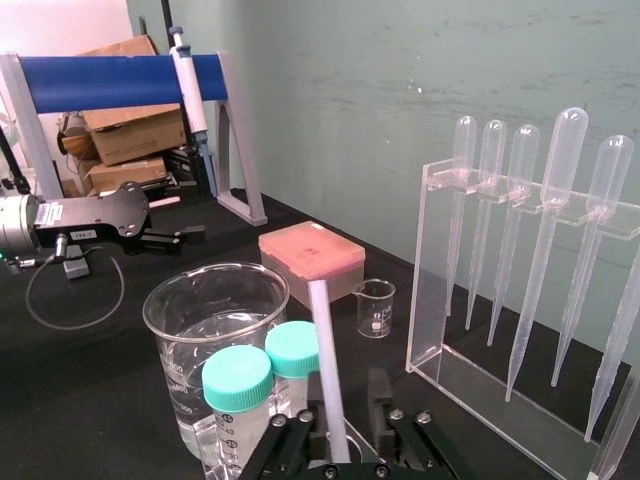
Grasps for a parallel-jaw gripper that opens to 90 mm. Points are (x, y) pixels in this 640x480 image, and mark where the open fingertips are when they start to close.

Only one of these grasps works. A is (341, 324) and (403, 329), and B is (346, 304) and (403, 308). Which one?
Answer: B

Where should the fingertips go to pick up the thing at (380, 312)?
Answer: [[344, 310], [403, 314]]

